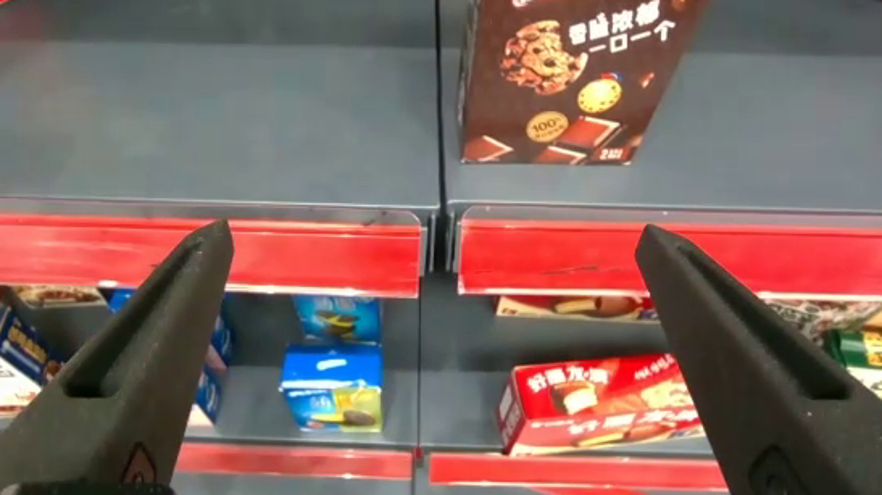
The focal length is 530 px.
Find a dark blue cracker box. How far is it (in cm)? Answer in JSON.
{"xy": [329, 387], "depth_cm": 48.5}
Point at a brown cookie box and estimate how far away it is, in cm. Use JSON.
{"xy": [581, 29], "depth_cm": 20.5}
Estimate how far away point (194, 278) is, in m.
0.10
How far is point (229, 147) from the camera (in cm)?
27.7
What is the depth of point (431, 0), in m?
0.36
